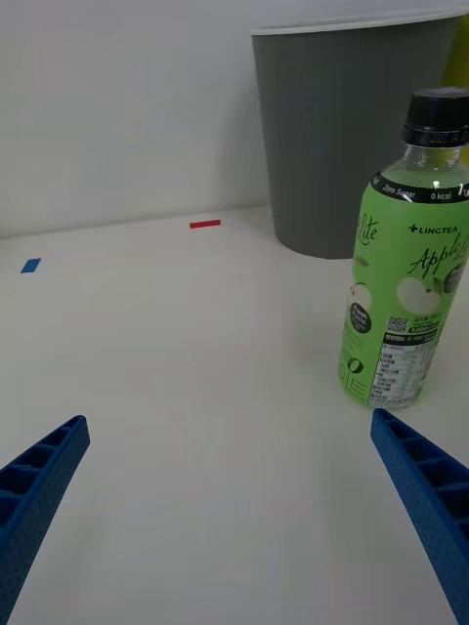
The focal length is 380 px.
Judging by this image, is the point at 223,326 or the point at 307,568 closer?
the point at 307,568

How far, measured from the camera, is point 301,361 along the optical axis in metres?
0.331

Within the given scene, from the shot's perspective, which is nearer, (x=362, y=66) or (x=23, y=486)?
(x=23, y=486)

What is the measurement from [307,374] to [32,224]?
1.564 ft

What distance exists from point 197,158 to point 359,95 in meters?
0.259

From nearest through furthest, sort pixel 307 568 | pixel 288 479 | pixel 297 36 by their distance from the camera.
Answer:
pixel 307 568, pixel 288 479, pixel 297 36

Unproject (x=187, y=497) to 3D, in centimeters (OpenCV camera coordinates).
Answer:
(-2.9, 11.8, 24.6)

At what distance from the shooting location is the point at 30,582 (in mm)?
215

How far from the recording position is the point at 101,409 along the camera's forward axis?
30.7 centimetres

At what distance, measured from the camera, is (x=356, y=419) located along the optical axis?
11.08 inches

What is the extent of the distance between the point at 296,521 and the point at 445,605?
0.081 metres

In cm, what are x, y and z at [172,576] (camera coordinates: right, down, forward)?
(-3.4, 14.6, 21.1)

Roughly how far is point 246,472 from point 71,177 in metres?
0.472

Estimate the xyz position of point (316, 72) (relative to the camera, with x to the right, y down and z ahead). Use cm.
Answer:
(7.2, -21.0, 33.1)

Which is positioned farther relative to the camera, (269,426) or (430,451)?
(269,426)

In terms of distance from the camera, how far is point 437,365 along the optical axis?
31.4 centimetres

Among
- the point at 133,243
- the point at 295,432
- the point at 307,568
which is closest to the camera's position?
the point at 307,568

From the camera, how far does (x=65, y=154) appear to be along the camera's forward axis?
0.517 meters

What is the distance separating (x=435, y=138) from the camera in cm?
18.1

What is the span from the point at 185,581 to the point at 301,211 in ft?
1.191

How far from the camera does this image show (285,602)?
197 mm

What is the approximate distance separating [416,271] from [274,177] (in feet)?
0.920

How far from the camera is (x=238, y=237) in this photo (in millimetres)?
518
